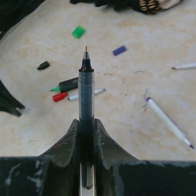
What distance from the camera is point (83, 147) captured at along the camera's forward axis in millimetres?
88

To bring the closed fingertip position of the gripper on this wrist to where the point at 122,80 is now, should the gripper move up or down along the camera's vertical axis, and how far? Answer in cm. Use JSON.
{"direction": "up", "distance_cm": 5.9}

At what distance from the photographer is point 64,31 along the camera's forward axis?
51.2 centimetres

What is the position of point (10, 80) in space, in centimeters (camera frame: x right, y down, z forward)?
(-24.8, -5.0, 49.3)

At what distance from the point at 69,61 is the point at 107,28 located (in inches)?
5.17

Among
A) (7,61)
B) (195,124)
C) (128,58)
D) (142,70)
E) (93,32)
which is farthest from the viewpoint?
(7,61)

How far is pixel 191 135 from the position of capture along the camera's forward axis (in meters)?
0.291

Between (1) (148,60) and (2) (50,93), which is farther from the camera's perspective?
(2) (50,93)

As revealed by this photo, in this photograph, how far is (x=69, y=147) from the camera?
3.41 inches

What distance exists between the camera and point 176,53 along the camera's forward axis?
1.199ft

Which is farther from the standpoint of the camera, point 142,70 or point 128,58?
point 128,58

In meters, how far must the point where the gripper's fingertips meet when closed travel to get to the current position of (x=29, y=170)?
0.116

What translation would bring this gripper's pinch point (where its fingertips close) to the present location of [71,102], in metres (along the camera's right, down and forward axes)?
(-0.051, -0.013, 0.246)

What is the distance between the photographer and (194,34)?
1.222 ft

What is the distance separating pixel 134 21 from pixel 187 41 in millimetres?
139

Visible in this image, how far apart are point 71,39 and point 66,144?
441 millimetres

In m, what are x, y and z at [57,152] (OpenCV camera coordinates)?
(-0.019, 0.025, 0.080)

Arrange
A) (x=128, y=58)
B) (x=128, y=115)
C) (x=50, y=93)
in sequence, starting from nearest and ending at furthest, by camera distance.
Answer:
(x=128, y=115) < (x=128, y=58) < (x=50, y=93)

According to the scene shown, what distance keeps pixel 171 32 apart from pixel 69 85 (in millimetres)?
255

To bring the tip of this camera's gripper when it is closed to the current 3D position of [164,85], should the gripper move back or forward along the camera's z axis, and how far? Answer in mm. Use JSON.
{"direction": "forward", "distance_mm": 196}

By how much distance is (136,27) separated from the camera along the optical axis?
1.417ft

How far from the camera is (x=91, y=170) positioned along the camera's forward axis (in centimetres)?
12.5

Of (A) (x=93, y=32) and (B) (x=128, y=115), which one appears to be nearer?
(B) (x=128, y=115)

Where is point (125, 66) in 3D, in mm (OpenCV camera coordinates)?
(61, -70, 391)

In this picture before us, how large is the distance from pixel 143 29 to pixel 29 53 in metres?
0.328

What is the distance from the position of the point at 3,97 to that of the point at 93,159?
0.273m

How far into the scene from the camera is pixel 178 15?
40.7 centimetres
